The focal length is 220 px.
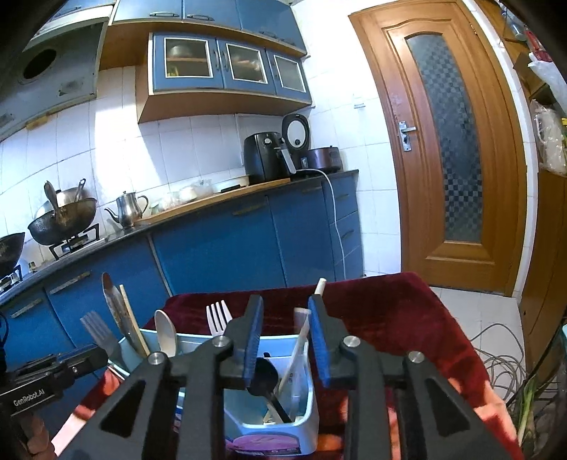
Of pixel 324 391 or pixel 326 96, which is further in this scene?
pixel 326 96

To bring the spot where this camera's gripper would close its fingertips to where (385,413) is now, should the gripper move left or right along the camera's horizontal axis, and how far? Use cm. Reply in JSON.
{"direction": "right", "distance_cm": 2.7}

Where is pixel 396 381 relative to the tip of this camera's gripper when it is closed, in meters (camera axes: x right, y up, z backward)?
(0.040, -0.013, 0.069)

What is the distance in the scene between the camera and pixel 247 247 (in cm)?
78.9

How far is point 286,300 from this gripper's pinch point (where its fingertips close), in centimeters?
29.1

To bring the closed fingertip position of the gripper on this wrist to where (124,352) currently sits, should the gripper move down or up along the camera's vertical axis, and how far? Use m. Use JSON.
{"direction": "down", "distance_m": 0.077}

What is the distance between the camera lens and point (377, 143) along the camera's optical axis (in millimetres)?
1152

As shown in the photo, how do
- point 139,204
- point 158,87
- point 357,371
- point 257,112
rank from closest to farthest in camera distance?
1. point 357,371
2. point 158,87
3. point 139,204
4. point 257,112

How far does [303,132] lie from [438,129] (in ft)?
2.994

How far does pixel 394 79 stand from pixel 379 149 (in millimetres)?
481

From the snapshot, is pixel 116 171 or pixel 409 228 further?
pixel 409 228

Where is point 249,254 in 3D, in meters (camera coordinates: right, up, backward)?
(-0.129, -0.034, -0.795)

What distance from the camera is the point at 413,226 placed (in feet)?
3.810

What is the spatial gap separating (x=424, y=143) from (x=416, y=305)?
3.567ft

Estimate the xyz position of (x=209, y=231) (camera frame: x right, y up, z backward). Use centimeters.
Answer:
(-24.0, 4.6, -67.2)

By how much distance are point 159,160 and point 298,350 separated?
116.0 centimetres

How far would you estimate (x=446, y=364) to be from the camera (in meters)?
0.174

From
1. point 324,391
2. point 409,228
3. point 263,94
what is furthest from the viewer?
point 409,228

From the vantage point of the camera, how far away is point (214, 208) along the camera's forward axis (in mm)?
674

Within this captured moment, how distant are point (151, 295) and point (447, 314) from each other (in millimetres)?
702

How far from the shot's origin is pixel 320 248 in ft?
3.672

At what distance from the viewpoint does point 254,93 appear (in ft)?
3.156

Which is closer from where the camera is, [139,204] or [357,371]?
[357,371]

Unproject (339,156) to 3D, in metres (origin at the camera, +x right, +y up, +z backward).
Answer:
(0.351, 0.567, -1.274)

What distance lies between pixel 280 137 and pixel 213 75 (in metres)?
0.508

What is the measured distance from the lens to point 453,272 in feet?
3.417

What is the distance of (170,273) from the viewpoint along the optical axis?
585 mm
